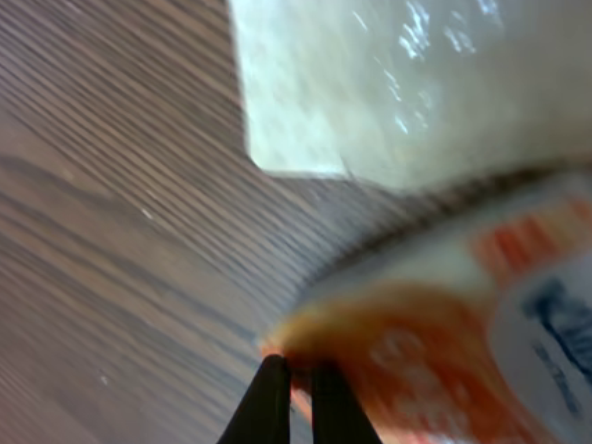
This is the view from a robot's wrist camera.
In this image, the depth of point (273, 269) is roughly 124 mm.
As far as I can tell, point (479, 27) is 83 mm from the camera.
Of point (68, 310) and point (319, 412), the more remote from the camera is point (68, 310).
